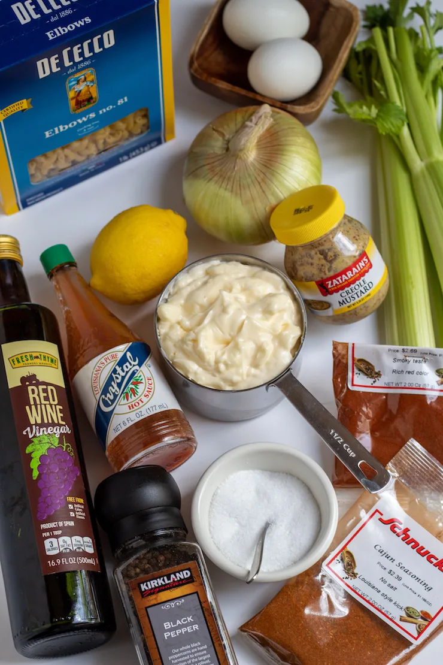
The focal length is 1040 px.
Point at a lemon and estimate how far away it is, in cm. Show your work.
Position in the image: (138, 254)
Opposite edges: (99, 292), (178, 215)
Span in the image = sqrt((178 - 99)^2 + (292 - 215)^2) = 110 px
Physical span: about 7.4 cm
Depth = focal length * physical span / span in the image = 1040 * 7.4 / 110 = 70.0 cm
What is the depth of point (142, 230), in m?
0.690
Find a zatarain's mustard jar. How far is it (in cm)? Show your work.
Position in the image: (330, 255)
Opposite edges: (294, 194), (363, 318)
Span in the image = sqrt((363 - 294)^2 + (318 - 194)^2) = 142 px
Physical span: about 9.4 cm
Depth = focal length * physical span / span in the image = 1040 * 9.4 / 142 = 68.8 cm
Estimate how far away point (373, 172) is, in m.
0.793
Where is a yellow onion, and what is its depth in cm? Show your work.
Position in the image: (247, 171)
Opposite edges: (199, 223), (295, 118)
Span in the image = sqrt((295 - 199)^2 + (223 - 118)^2) = 142 px
Physical span: about 9.8 cm
Depth = focal length * physical span / span in the image = 1040 * 9.8 / 142 = 71.8 cm
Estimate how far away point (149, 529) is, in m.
0.621
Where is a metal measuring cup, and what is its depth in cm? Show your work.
Position in the image: (273, 392)
Opposite edges: (160, 296), (383, 487)
Span in the image = sqrt((383 - 160)^2 + (487 - 296)^2) = 294 px
Physical span: about 18.9 cm
Depth = focal length * physical span / span in the image = 1040 * 18.9 / 294 = 66.9 cm
